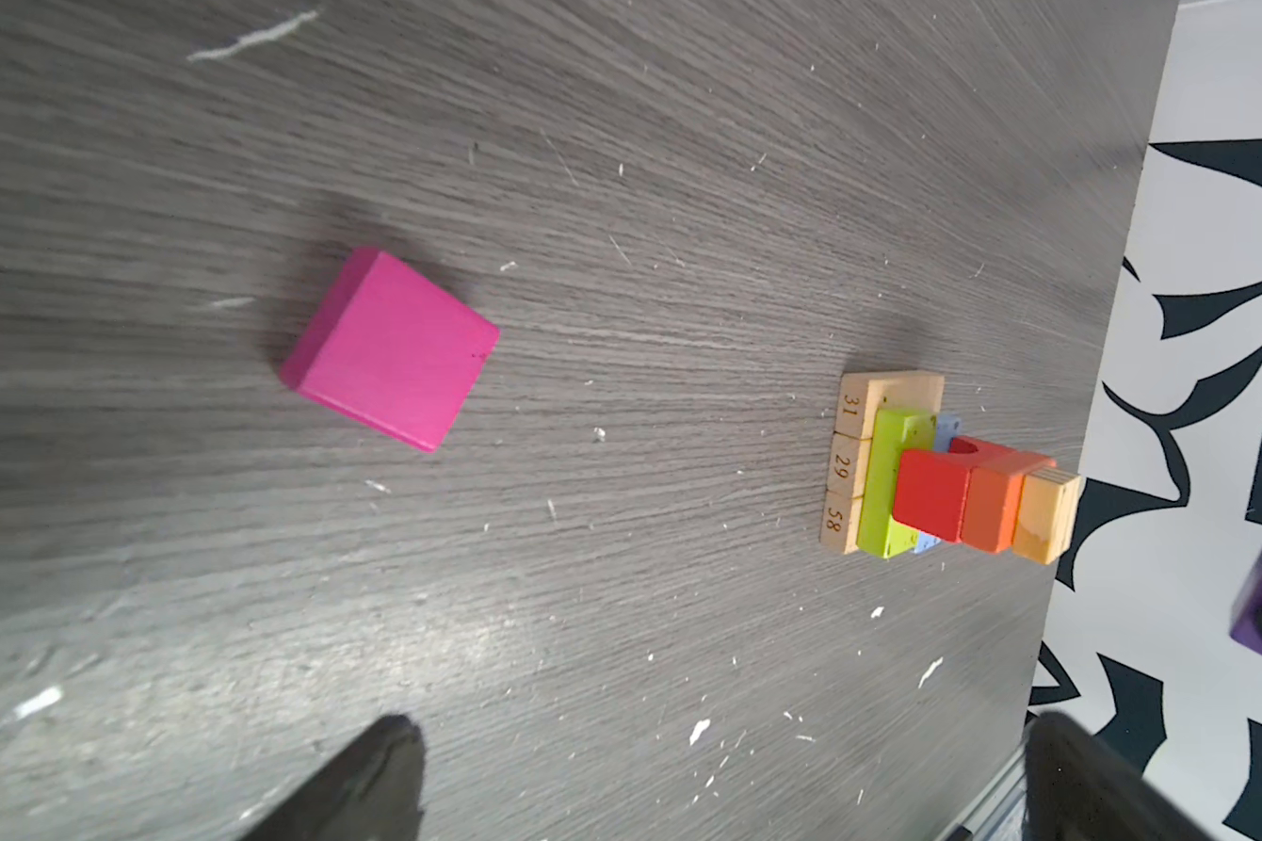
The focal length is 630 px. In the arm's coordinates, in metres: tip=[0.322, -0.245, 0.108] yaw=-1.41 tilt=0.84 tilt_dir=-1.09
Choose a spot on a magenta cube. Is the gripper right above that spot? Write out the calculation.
Magenta cube: pixel (390, 349)
Where the gripper would land: (436, 551)
Offset right in the image ≈ -0.012 m
Offset up in the image ≈ 0.051 m
Image right, in the arm's axes = (cos(yaw), sin(yaw)) = (cos(-1.41), sin(-1.41)) = (0.160, -0.987)
Image up, in the arm's axes = (-sin(yaw), cos(yaw)) = (0.987, 0.160)
Move = offset right × image right + offset up × image up = -0.012 × (0.160, -0.987) + 0.051 × (0.987, 0.160) = (0.048, 0.020) m
New position = tip + move = (0.322, -0.245) + (0.048, 0.020) = (0.370, -0.225) m
Distance to move = √(0.048² + 0.020²) = 0.052 m
Lined up (within 0.02 m)? 0.052 ≥ 0.02, so no
